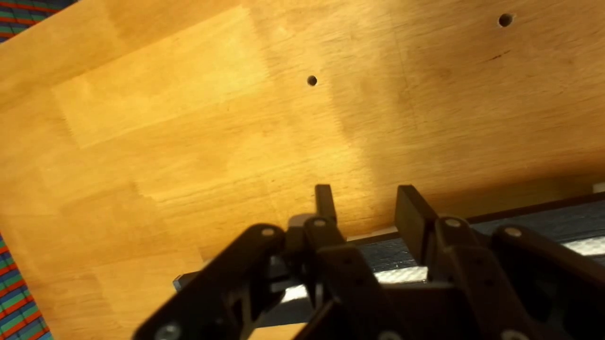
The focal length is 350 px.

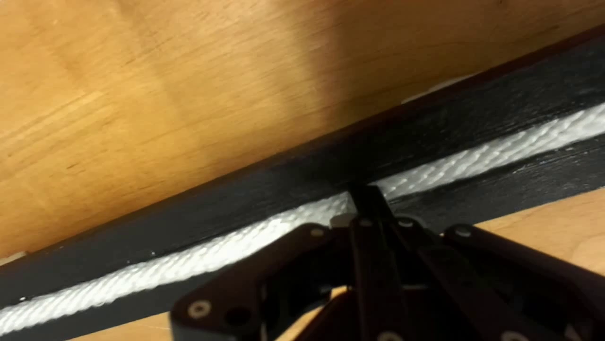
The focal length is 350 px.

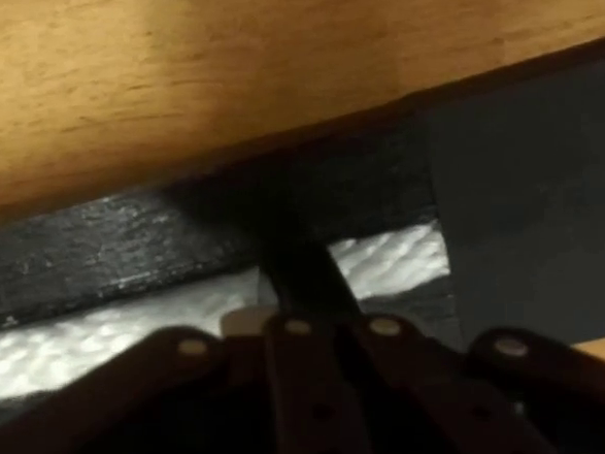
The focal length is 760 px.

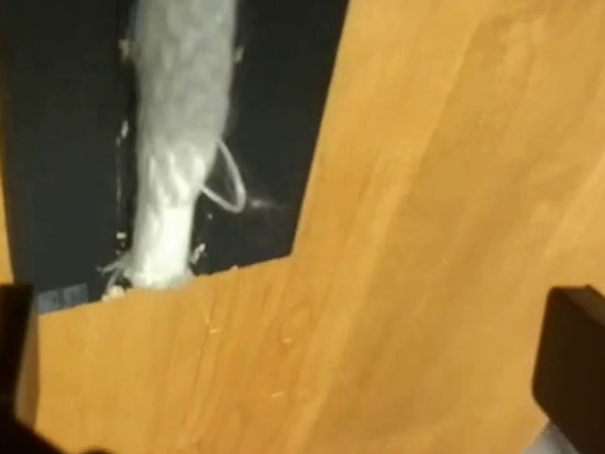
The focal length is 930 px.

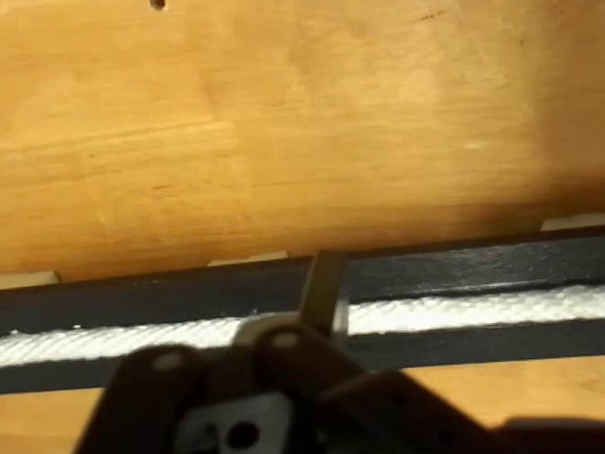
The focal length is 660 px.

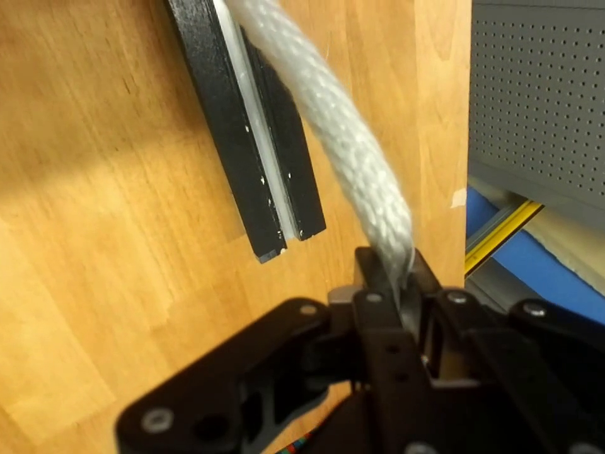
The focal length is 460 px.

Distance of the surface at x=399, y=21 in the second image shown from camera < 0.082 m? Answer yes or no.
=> no
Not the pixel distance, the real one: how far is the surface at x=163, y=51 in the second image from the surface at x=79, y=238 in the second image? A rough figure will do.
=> About 0.12 m apart.
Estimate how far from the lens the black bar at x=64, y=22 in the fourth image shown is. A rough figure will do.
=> Roughly 0.16 m from the viewpoint.
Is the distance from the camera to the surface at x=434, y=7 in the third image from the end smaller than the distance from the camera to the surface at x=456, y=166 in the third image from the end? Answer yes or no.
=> yes
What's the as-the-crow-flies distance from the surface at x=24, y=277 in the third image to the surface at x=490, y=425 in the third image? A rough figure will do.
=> That's roughly 0.12 m.
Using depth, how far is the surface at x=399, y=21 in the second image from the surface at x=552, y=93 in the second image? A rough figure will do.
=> My estimate is 0.08 m.
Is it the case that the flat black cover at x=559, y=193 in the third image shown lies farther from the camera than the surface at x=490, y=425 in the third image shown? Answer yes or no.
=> yes
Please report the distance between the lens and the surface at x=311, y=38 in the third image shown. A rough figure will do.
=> About 0.22 m from the camera.
